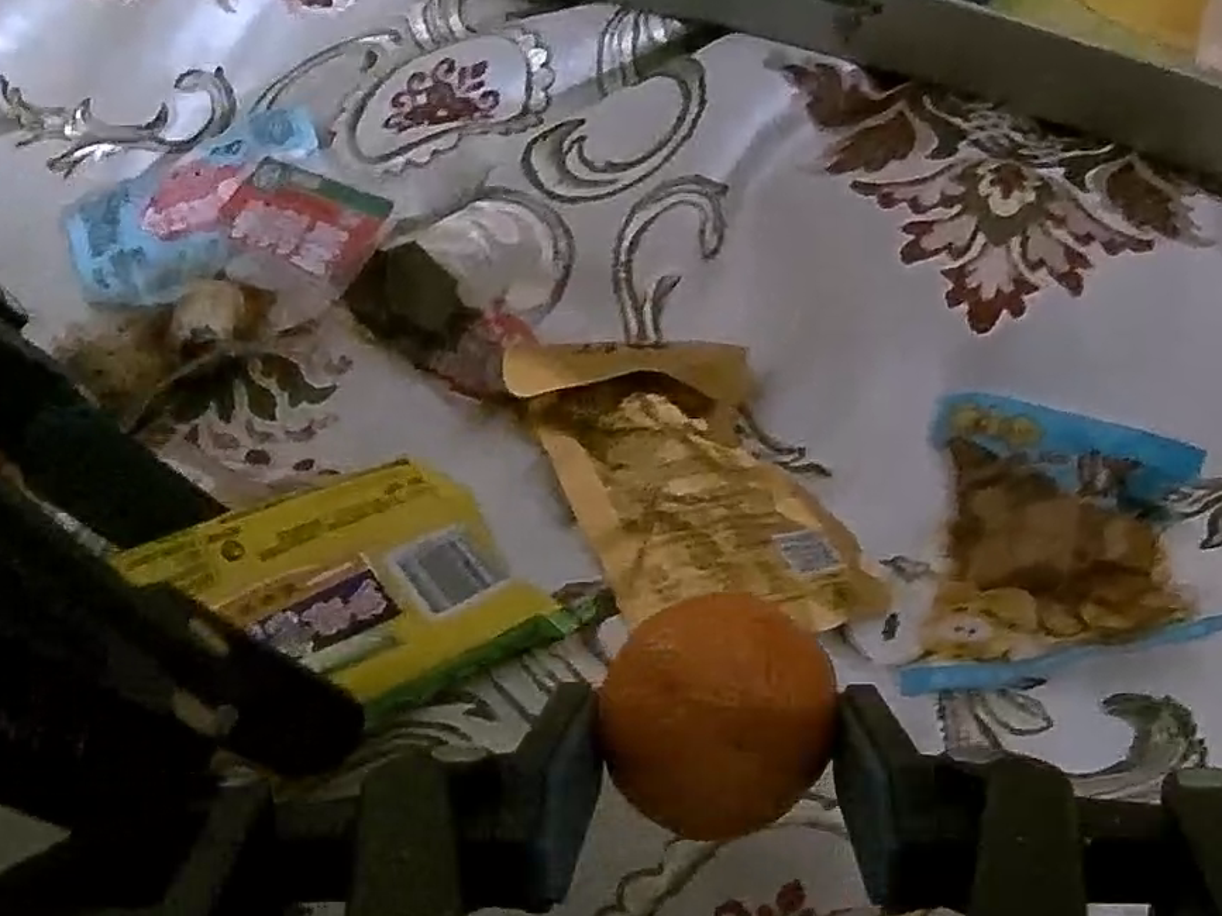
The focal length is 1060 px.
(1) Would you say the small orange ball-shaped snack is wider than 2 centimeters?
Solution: Yes.
